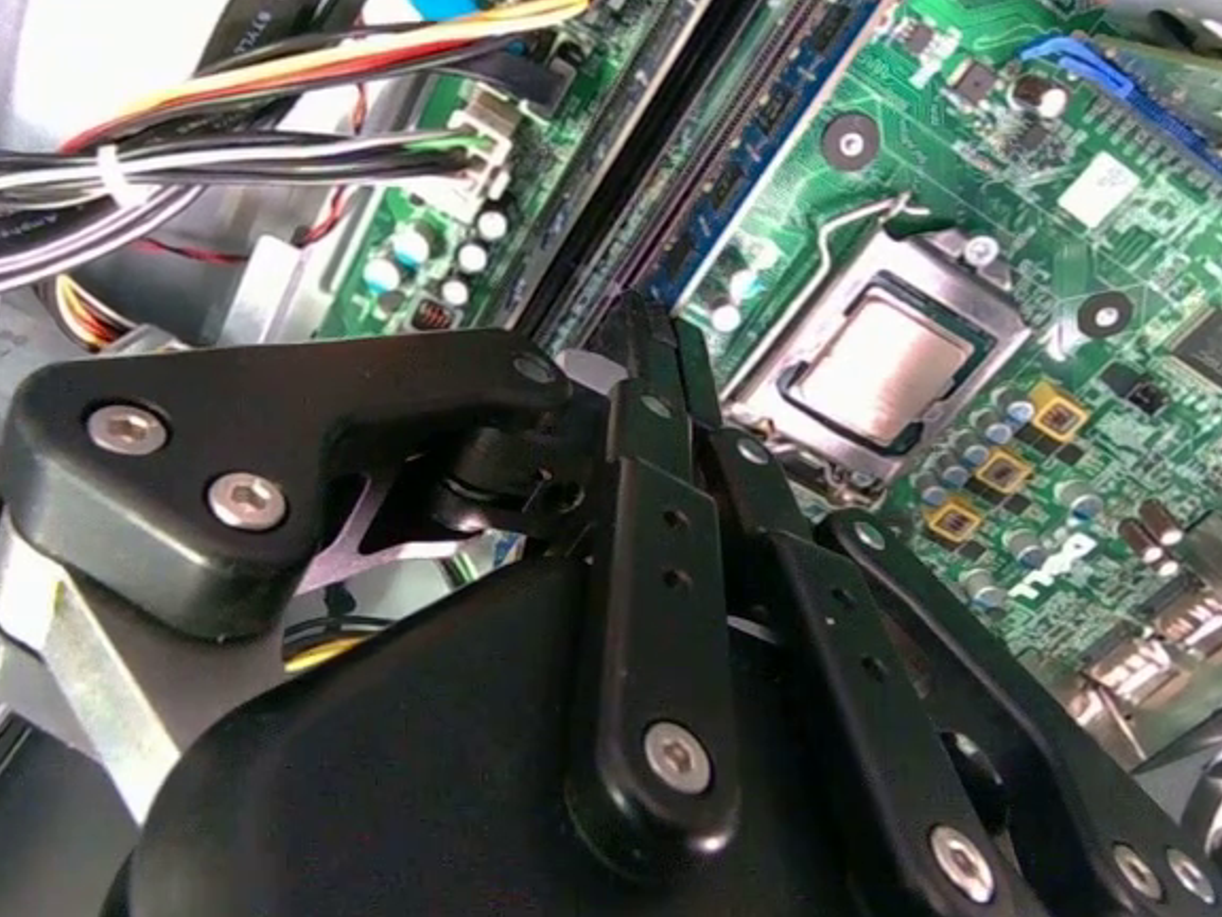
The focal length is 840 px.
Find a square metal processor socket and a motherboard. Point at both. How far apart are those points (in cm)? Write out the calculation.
Square metal processor socket: at (889, 336), depth ≈ 19.1 cm
Motherboard: at (951, 198), depth ≈ 18.0 cm
Offset across the image ≈ 3.0 cm
Depth offset = 19.1 − 18.0 = 1.1 cm
Total distance = √(offset across the image² + depth offset²) = √(3.0² + 1.1²) = 3.2 cm
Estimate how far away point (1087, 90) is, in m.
0.167
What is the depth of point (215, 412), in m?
0.083
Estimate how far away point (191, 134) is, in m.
0.128
